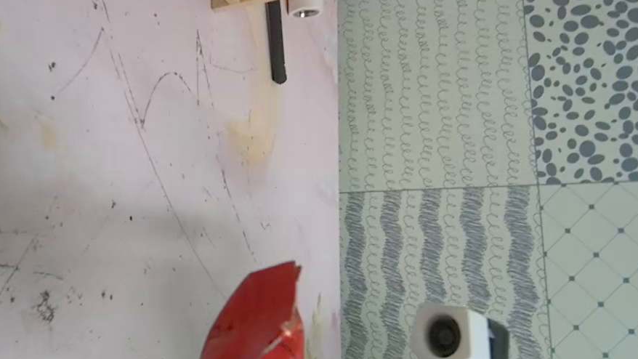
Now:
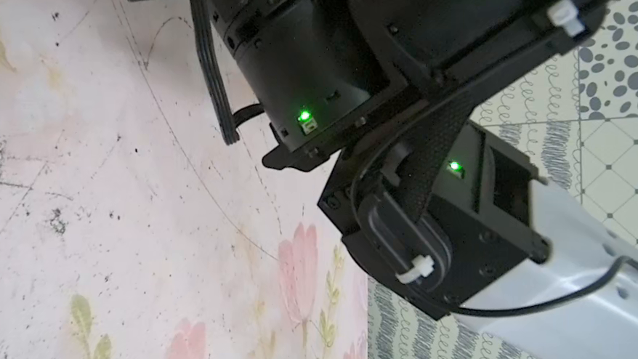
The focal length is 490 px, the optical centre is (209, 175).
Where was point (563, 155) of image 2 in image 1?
[524, 218]
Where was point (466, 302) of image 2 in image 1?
moved
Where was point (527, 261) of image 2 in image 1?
moved
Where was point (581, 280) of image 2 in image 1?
moved
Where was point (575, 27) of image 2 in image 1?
moved
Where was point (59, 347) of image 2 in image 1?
out of view
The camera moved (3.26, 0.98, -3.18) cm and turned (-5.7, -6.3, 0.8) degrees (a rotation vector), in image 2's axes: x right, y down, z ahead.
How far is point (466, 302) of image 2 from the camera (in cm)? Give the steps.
In image 1: it moved, so can't triangulate
Depth by eye ≈ 21.0 cm
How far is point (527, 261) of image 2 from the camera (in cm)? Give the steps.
In image 1: it moved, so can't triangulate
Depth by eye ≈ 18.9 cm
